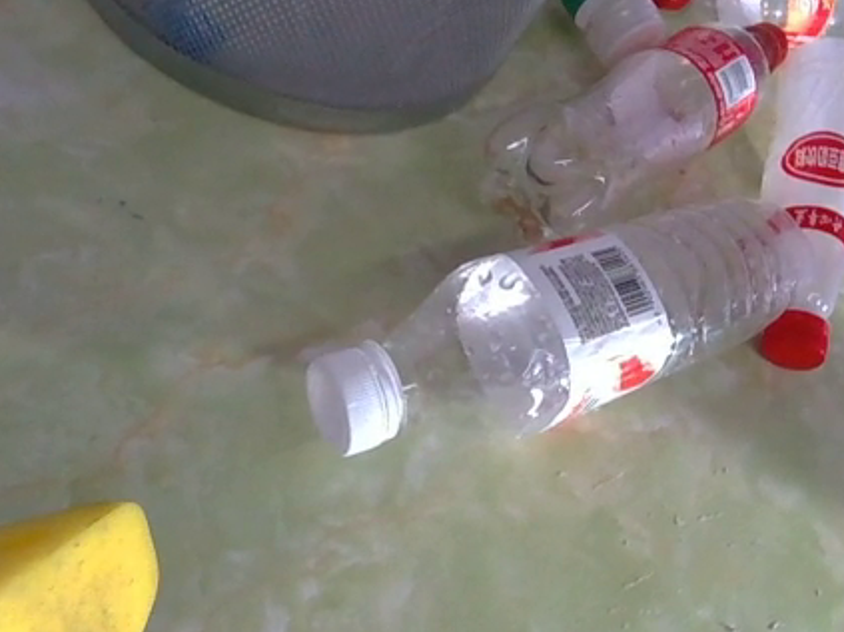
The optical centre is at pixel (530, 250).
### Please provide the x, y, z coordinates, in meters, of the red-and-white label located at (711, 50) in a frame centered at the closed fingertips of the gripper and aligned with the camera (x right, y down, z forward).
(0.090, -0.130, 0.299)

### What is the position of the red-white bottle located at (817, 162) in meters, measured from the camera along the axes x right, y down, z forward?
(0.149, -0.046, 0.407)

